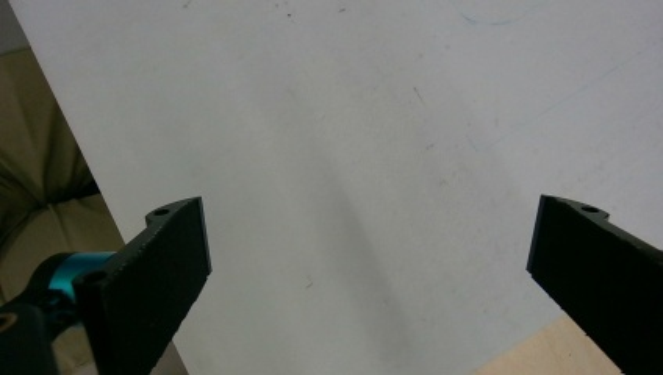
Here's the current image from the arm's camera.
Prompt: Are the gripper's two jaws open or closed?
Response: Open, with nothing between them

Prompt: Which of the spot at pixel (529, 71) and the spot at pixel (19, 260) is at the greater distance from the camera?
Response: the spot at pixel (19, 260)

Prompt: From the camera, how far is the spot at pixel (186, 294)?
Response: 8.6 cm

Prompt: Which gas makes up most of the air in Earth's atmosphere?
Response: Nitrogen

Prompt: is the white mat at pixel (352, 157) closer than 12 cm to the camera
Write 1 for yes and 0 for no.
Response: 0

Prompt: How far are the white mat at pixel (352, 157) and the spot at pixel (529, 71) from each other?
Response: 14.9 cm

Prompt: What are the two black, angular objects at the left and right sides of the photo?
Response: The gripper's fingers

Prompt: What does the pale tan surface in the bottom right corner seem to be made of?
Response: It seems to be made of light-coloured wood.

